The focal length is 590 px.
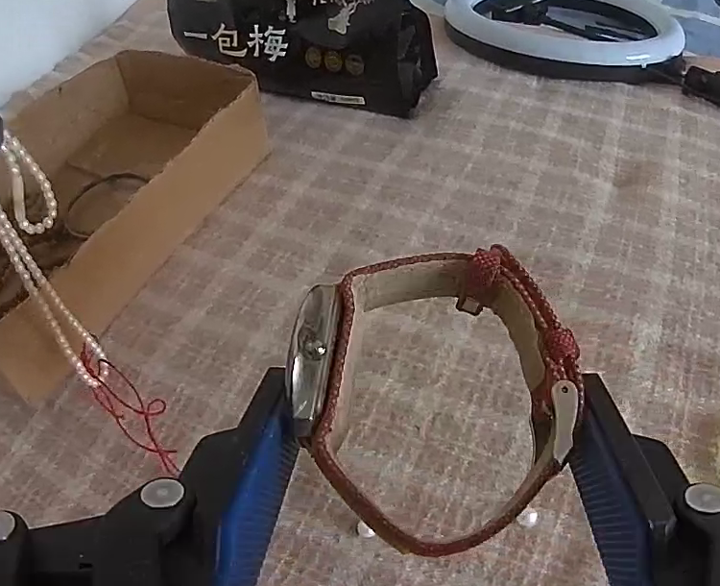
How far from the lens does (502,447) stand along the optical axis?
258mm

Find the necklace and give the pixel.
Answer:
(44, 293)

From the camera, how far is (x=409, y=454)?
261 millimetres

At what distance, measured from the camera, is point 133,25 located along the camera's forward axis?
0.620 meters

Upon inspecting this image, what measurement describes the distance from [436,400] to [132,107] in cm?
36.7

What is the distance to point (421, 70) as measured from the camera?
44.5 cm

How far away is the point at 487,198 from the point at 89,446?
27.9 cm

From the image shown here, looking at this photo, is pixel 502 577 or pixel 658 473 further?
pixel 502 577

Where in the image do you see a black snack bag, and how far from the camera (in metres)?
(298, 21), 0.431 metres

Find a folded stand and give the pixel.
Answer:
[566,31]

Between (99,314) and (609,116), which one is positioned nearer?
(99,314)

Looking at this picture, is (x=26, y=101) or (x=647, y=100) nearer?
(x=647, y=100)

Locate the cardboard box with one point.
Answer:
[192,175]

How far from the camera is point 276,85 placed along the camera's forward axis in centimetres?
47.2

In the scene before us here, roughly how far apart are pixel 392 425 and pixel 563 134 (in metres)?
0.267

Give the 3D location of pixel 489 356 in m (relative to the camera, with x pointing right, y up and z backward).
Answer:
(0.064, -0.033, -0.291)

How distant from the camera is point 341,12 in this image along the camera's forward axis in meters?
0.408

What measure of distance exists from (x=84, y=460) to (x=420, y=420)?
0.172m

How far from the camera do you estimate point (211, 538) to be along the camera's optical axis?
75 millimetres

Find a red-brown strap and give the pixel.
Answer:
(340, 358)

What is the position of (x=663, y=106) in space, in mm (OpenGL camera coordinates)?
(254, 153, -430)

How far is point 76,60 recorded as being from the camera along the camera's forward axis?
22.60 inches
